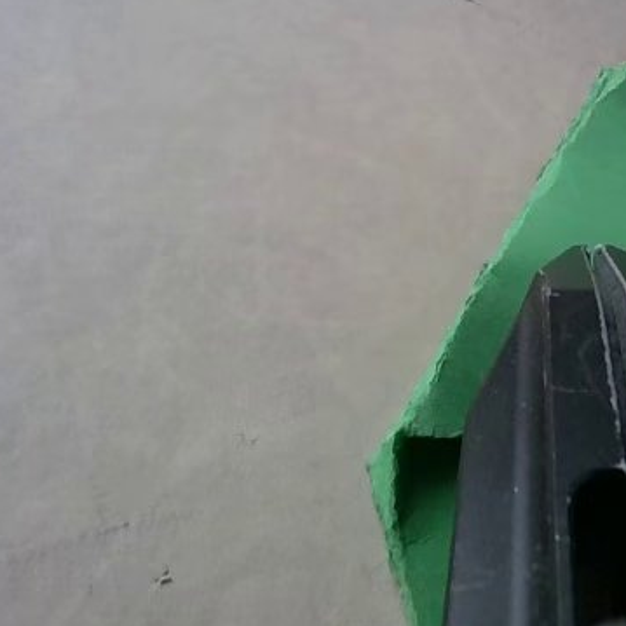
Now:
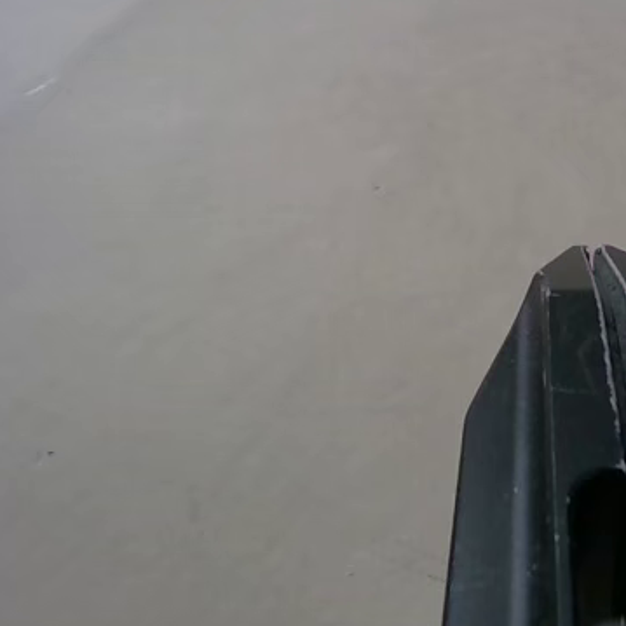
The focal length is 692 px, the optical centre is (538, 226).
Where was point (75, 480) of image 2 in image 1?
out of view
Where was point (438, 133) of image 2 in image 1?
out of view
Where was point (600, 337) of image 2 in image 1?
on the gripper
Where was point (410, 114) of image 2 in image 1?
out of view
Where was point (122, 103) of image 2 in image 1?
out of view
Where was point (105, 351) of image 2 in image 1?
out of view
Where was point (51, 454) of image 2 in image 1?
out of view
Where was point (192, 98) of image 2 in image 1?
out of view
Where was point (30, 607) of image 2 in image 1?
out of view
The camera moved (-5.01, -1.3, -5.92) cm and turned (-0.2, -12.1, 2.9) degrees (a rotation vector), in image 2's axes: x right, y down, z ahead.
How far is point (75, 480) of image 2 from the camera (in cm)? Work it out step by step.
Match in image 1: out of view, so can't triangulate
Depth: about 10.3 cm
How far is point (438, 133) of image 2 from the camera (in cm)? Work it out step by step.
Match in image 1: out of view, so can't triangulate
Depth: about 16.8 cm
